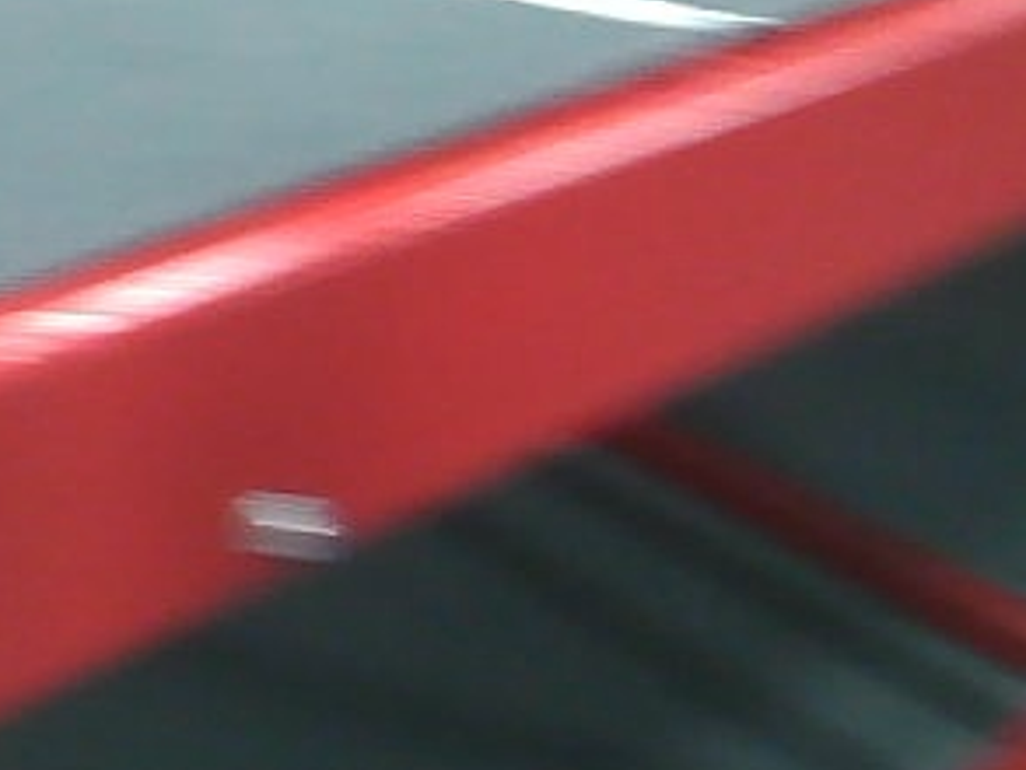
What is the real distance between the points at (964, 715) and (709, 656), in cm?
21.6
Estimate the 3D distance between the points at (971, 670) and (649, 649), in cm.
27.5
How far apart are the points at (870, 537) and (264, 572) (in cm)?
105.4
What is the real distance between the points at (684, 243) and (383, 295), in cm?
12.4
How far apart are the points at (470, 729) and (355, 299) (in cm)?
105.5
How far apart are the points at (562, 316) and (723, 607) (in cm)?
114.6
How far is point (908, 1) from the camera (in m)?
0.654
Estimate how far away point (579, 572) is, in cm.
162.5
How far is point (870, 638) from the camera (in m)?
1.544
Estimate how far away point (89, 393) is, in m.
0.416
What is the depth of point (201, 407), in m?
0.441
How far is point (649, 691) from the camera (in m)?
1.488
